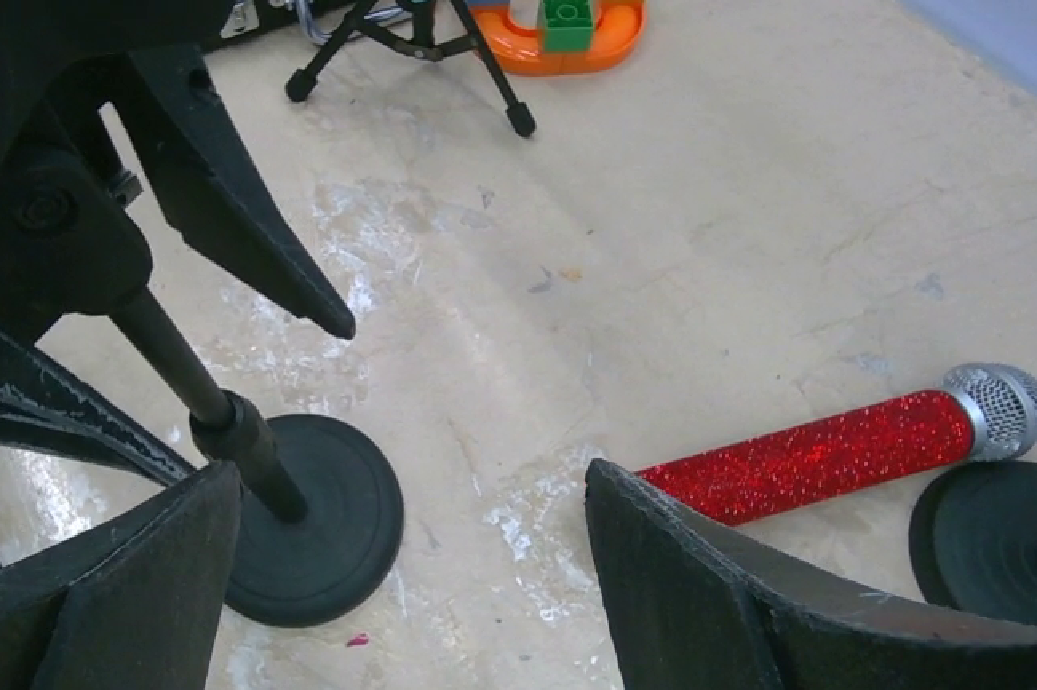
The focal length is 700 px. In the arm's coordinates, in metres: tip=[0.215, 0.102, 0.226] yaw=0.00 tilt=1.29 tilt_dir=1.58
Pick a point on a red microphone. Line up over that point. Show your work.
Red microphone: pixel (975, 419)
Spot straight below the gripper: (422, 649)
Gap right in the image ≈ 0.272 m
Gap up in the image ≈ 0.098 m
Image right, in the arm's axes = (cos(yaw), sin(yaw)) = (cos(0.00), sin(0.00)) = (1.000, 0.000)
Image up, in the arm's axes = (-sin(yaw), cos(yaw)) = (0.000, 1.000)
Move = gap right × image right + gap up × image up = 0.272 × (1.000, 0.000) + 0.098 × (0.000, 1.000) = (0.272, 0.098) m
Target = tip + move = (0.215, 0.102) + (0.272, 0.098) = (0.487, 0.200) m
Length of the move = √(0.272² + 0.098²) = 0.289 m
Lined up before the move (within 0.02 m)? 0.289 ≥ 0.02, so no
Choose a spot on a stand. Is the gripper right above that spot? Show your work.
Stand: pixel (421, 47)
Spot straight below the gripper: (422, 649)
Gap right in the image ≈ 0.002 m
Gap up in the image ≈ 0.376 m
Image right, in the arm's axes = (cos(yaw), sin(yaw)) = (cos(0.00), sin(0.00)) = (1.000, 0.000)
Image up, in the arm's axes = (-sin(yaw), cos(yaw)) = (0.000, 1.000)
Move = gap right × image right + gap up × image up = 0.002 × (1.000, 0.000) + 0.376 × (0.000, 1.000) = (0.002, 0.376) m
Target = tip + move = (0.215, 0.102) + (0.002, 0.376) = (0.217, 0.478) m
Length of the move = √(0.002² + 0.376²) = 0.376 m
Lined up (within 0.02 m)? 0.376 ≥ 0.02, so no
